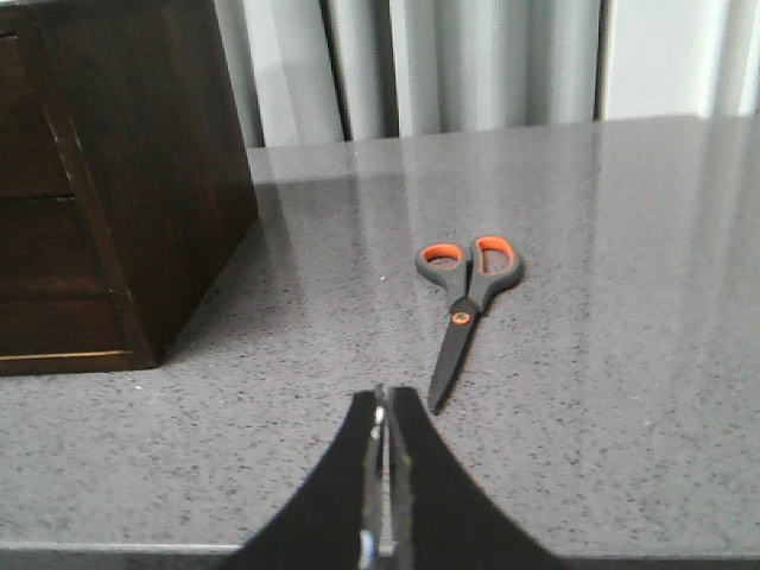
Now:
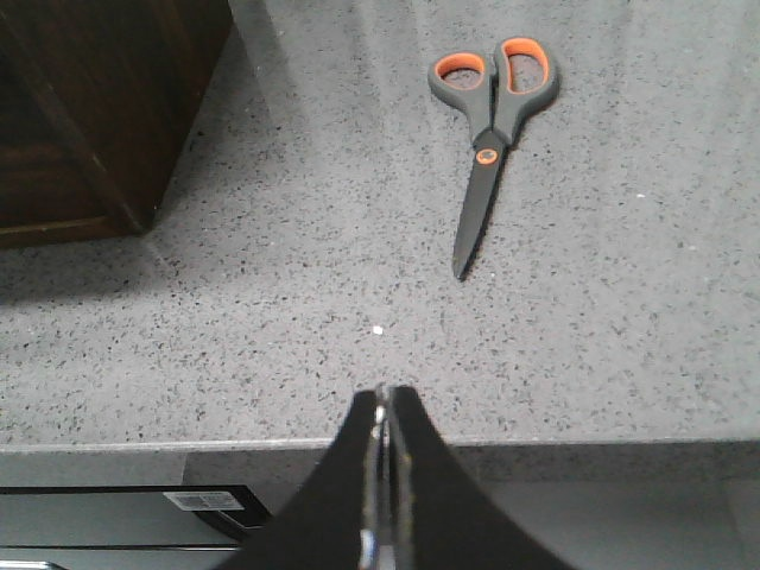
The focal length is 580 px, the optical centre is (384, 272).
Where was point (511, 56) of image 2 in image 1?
[484, 250]
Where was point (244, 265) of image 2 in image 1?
[241, 394]
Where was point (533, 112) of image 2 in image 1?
[501, 290]
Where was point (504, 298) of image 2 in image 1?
[472, 431]
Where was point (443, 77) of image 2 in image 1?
[428, 261]
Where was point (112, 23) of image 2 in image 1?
[166, 195]
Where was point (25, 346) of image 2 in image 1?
[28, 454]
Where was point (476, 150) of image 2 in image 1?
[452, 313]
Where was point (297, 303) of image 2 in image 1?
[286, 427]
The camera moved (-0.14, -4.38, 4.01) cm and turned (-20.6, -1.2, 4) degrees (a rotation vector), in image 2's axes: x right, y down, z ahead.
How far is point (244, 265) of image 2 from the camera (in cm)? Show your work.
In image 1: (241, 394)
Lens distortion: small
Without the rotation = (241, 394) rotated by (20.6, 1.2, -4) degrees = (257, 192)
Shift in y = 192 - 265 = -73 px
Pixels from centre = 192 - 272 = -80 px
Depth = (focal length · move down - pixels from centre · move ahead) / shift = (580 · (-4.38) - (-80) · 4.01) / (-73) = (-2540.4 - (-320.8)) / (-73) = -2219.6 / (-73) = 30.4 cm
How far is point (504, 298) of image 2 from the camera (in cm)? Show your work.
In image 1: (472, 431)
Lens distortion: small
Without the rotation = (472, 431) rotated by (20.6, 1.2, -4) degrees = (485, 212)
Shift in y = 212 - 298 = -86 px
Pixels from centre = 212 - 272 = -60 px
Depth = (focal length · move down - pixels from centre · move ahead) / shift = (580 · (-4.38) - (-60) · 4.01) / (-86) = (-2540.4 - (-240.6)) / (-86) = -2299.8 / (-86) = 26.7 cm
